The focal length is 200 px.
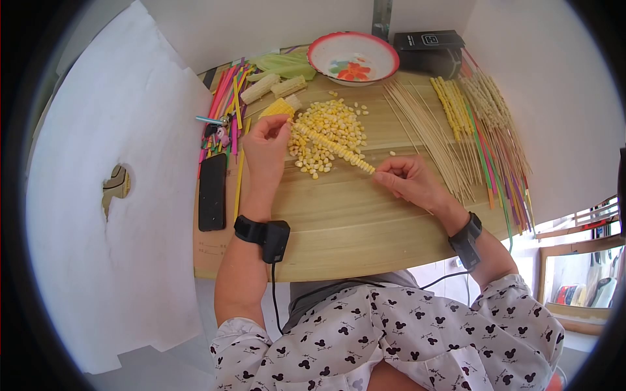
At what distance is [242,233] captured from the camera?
284 millimetres

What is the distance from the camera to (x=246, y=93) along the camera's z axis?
0.399 metres

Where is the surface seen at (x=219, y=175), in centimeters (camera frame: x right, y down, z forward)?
(-22.4, -3.7, 36.5)

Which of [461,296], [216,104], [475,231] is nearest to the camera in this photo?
[475,231]

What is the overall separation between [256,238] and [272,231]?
1.22 inches

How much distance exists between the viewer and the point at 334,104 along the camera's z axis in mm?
393

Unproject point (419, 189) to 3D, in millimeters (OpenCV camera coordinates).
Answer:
(134, -6, 277)

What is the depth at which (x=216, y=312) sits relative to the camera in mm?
261

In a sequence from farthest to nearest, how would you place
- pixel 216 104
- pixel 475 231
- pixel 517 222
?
pixel 216 104 > pixel 517 222 > pixel 475 231

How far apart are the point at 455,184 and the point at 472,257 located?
6.22 inches

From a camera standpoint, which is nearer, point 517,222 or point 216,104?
point 517,222

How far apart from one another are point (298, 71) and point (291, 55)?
2.95 inches

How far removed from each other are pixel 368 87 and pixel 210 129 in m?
0.375

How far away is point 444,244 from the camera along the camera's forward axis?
319mm

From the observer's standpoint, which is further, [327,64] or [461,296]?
[461,296]

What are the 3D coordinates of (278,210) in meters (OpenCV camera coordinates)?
(-0.091, 0.032, 0.356)

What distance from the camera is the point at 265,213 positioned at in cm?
30.5

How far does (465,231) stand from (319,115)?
1.108ft

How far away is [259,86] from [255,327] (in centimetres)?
48.2

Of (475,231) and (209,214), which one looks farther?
(209,214)

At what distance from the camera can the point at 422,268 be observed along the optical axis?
97.1cm

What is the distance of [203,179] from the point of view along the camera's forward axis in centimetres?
37.3

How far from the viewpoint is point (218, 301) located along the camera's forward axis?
266mm
